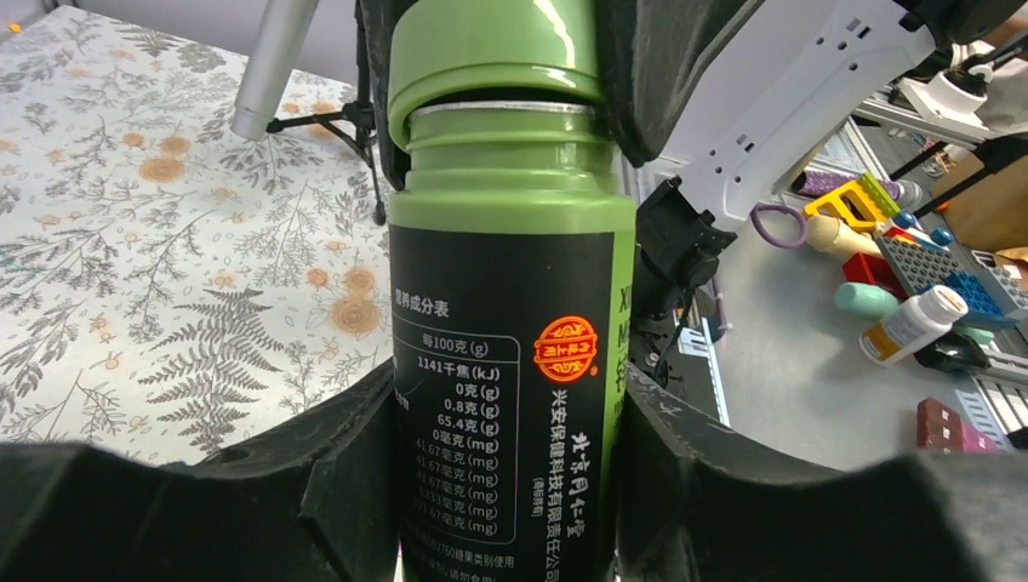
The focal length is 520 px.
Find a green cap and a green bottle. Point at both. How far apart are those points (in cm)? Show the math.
Green cap: at (469, 43), depth ≈ 8.2 cm
Green bottle: at (512, 215), depth ≈ 8.4 cm
Difference across the image ≈ 2.8 cm
Depth difference = 8.4 − 8.2 = 0.2 cm
Total distance = √(difference across the image² + depth difference²) = √(2.8² + 0.2²) = 2.8 cm
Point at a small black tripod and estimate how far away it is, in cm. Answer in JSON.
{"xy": [358, 112], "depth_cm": 57.0}
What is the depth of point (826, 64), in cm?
38.8
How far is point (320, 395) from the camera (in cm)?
42.9
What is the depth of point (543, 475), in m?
0.10
